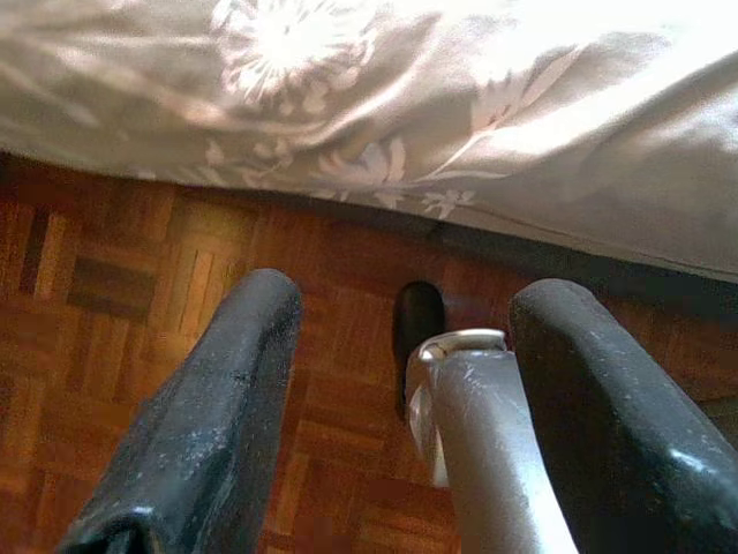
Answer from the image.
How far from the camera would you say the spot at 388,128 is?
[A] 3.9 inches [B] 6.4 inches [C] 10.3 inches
C

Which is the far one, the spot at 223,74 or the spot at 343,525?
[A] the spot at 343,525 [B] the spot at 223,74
A

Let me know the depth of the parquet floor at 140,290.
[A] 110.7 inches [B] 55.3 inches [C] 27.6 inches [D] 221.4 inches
C

